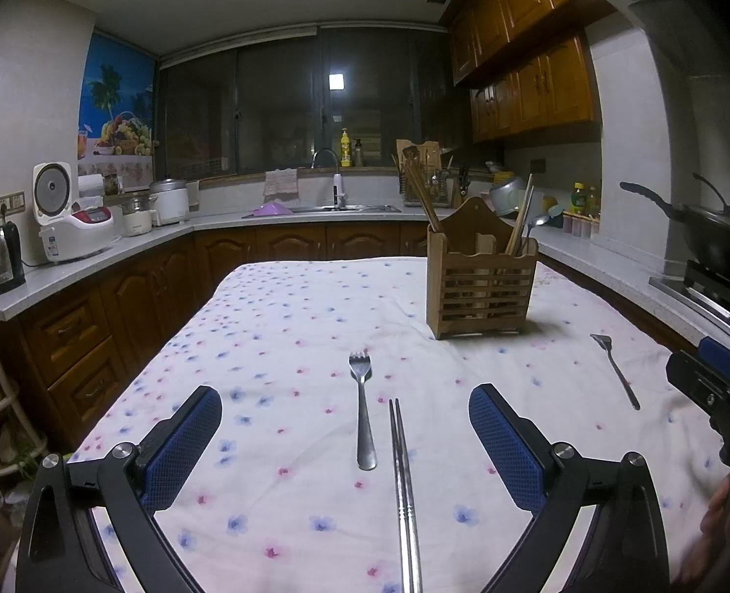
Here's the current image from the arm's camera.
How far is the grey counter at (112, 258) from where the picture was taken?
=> about 783 mm
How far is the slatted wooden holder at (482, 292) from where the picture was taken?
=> about 379 mm
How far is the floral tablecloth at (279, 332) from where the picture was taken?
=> about 404 mm
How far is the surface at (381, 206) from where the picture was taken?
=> about 1786 mm
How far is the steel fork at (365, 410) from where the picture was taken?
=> about 266 mm
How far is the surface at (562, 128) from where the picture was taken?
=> about 959 mm
